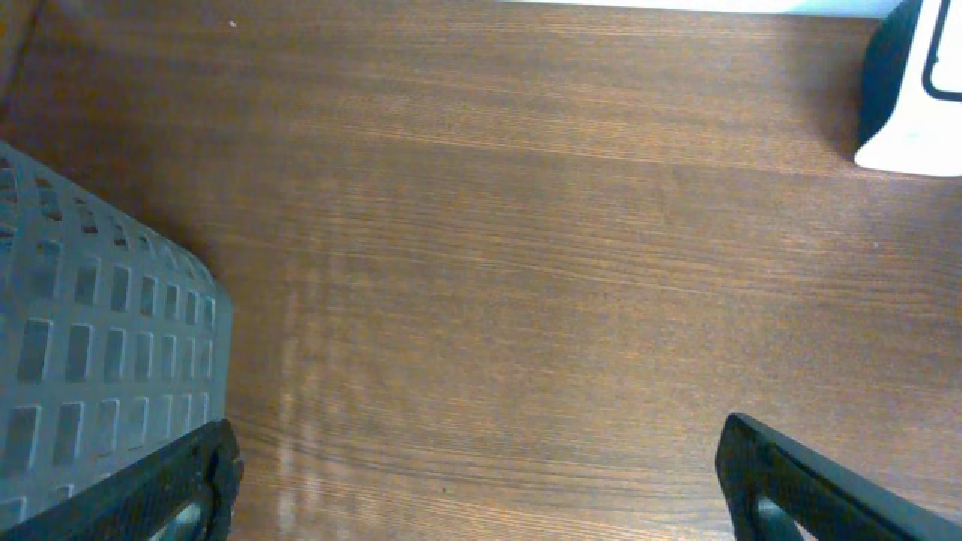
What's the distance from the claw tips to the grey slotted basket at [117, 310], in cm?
About 25.8 cm
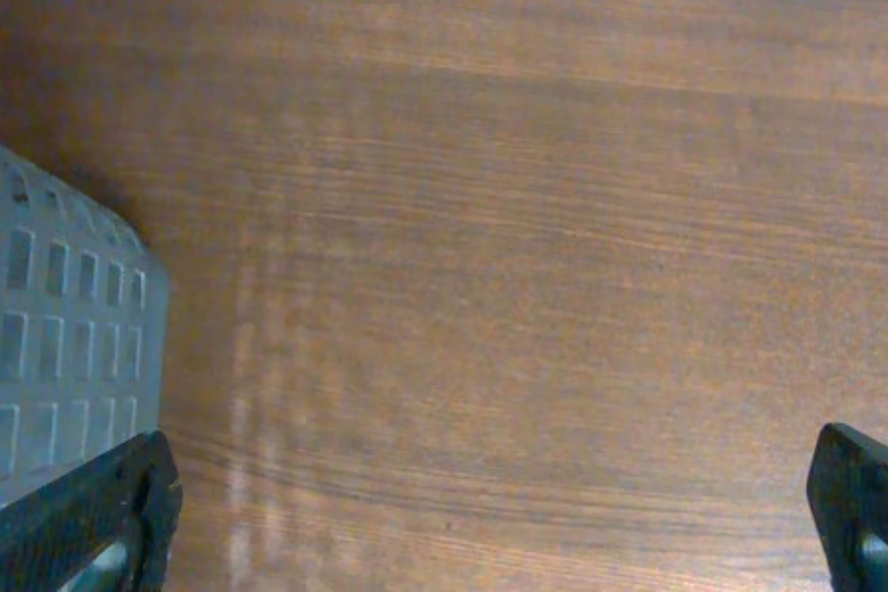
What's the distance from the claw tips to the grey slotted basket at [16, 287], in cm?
About 25.8 cm
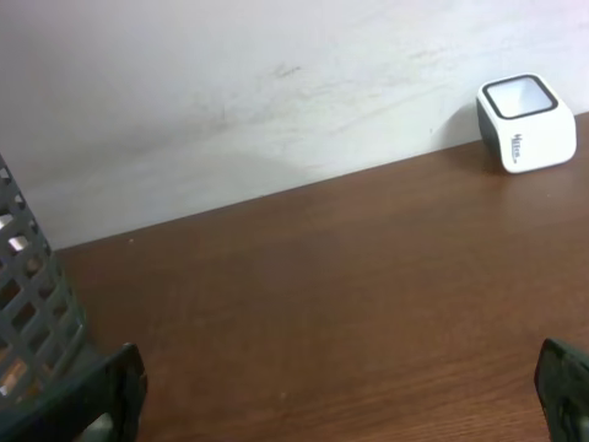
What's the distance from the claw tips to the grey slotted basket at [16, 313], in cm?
About 33.2 cm
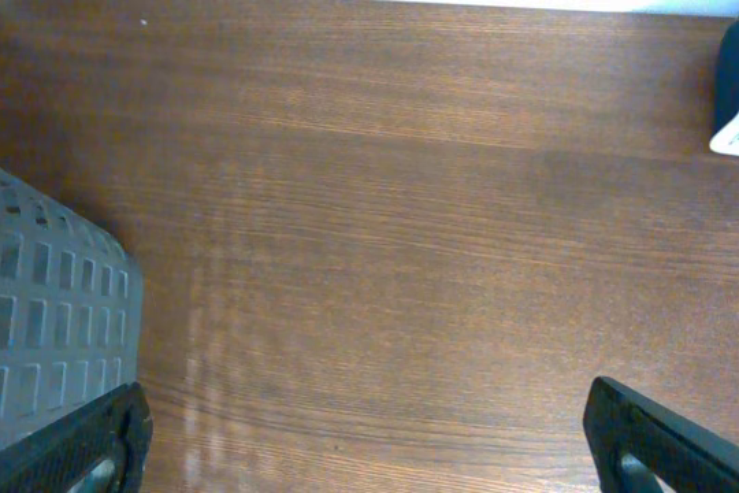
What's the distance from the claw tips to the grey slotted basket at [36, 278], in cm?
About 25.6 cm
